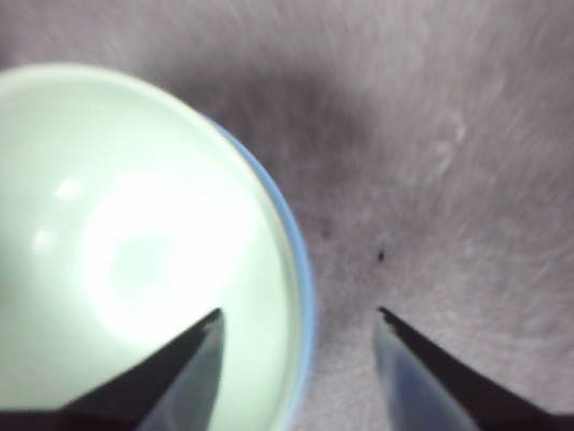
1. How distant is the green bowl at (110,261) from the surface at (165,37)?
9.9 centimeters
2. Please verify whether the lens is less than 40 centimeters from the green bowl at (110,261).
yes
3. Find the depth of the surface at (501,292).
18.0 centimeters
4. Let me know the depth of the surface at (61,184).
18.7 centimeters
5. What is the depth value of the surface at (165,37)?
21.0 centimeters
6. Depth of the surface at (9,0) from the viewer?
22.5 centimeters
